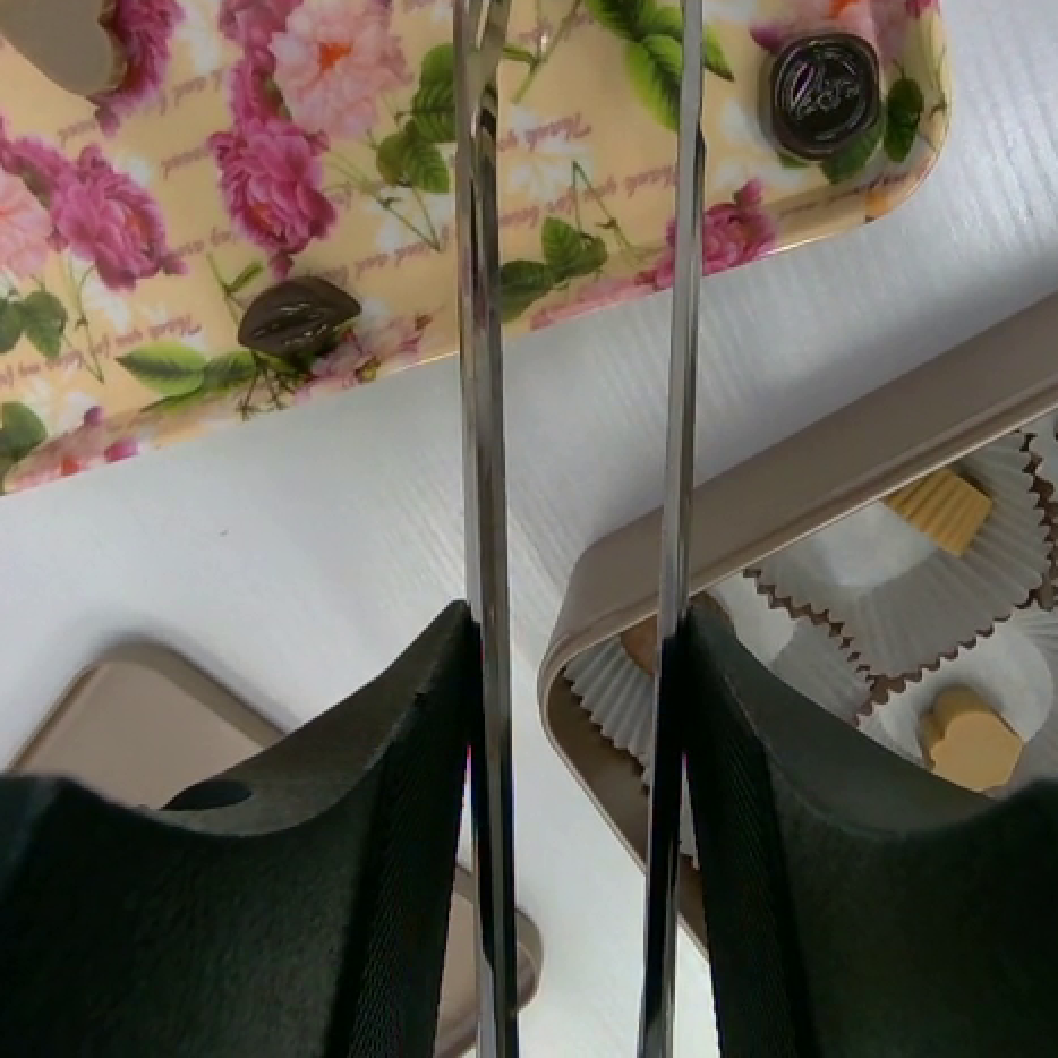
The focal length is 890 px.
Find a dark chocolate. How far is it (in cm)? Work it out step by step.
Position in the image: (300, 316)
Edge pixels: (265, 355), (327, 282)
Span in pixels = sqrt((327 - 265)^2 + (355 - 282)^2) = 96 px
Actual span ≈ 2.5 cm
Depth = focal length * actual span / span in pixels = 890 * 2.5 / 96 = 23.2 cm
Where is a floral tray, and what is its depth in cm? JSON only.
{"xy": [73, 252], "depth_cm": 23.5}
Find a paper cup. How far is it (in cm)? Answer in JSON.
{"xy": [868, 576], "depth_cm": 24.2}
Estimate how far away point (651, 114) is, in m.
0.207
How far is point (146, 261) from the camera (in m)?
0.234
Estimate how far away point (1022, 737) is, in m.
0.252
